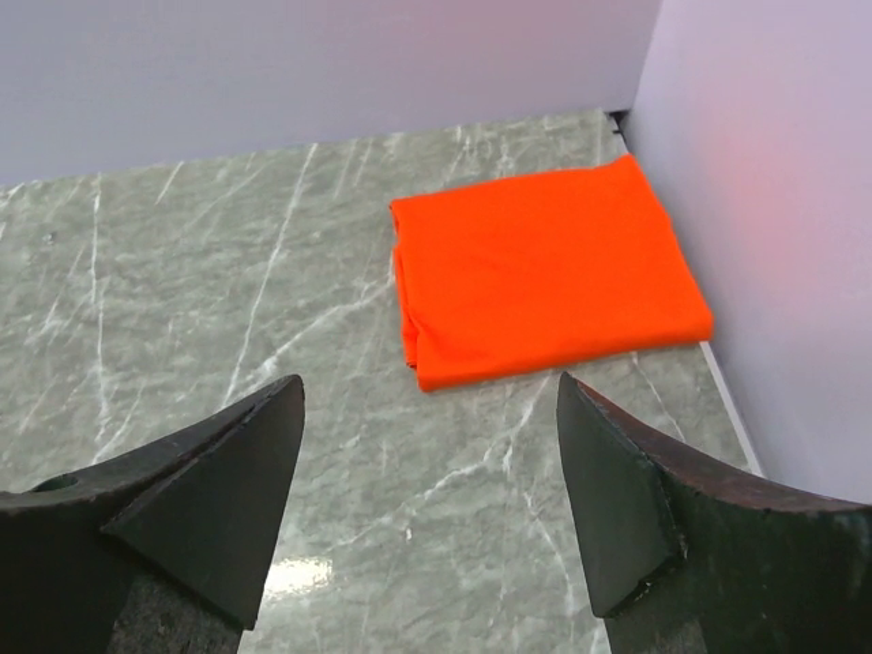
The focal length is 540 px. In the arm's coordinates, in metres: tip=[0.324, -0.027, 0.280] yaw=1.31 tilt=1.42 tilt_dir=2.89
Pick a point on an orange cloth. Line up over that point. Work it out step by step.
Orange cloth: pixel (527, 273)
Going straight down, the gripper lands at: (466, 546)
Error right in the image: about 0.058 m
Error up in the image: about 0.220 m
Image right, in the arm's axes = (cos(yaw), sin(yaw)) = (cos(1.31), sin(1.31)) = (0.258, 0.966)
Image up, in the arm's axes = (-sin(yaw), cos(yaw)) = (-0.966, 0.258)
Move = error right * image right + error up * image up = 0.058 * (0.258, 0.966) + 0.220 * (-0.966, 0.258) = (-0.198, 0.113) m
Goal = tip + move = (0.324, -0.027) + (-0.198, 0.113) = (0.126, 0.086) m
Length of the move = sqrt((-0.198)^2 + 0.113^2) = 0.228 m
Lined up to begin with (within 0.02 m)? 0.228 >= 0.02, so no
